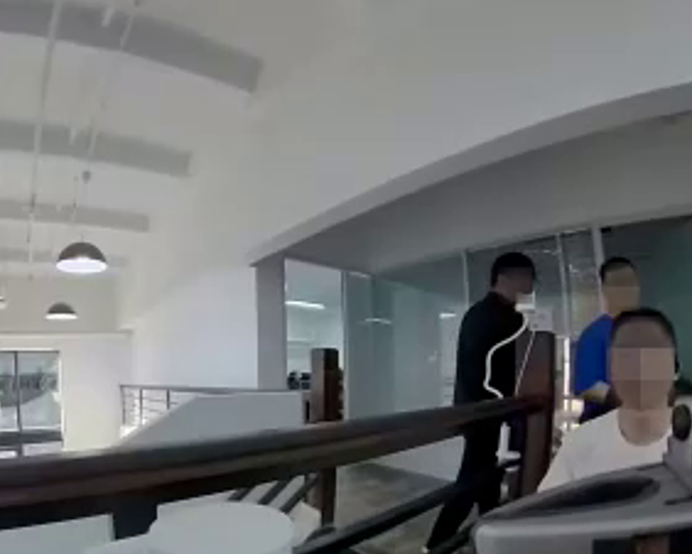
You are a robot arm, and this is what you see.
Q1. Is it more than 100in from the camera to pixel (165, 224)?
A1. yes

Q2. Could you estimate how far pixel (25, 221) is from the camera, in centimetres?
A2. 393.3cm

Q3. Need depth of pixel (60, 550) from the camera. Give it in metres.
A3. 1.130m

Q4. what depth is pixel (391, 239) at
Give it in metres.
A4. 4.403m

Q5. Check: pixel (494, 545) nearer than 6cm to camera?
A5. no

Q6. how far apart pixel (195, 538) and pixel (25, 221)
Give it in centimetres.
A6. 559.7cm

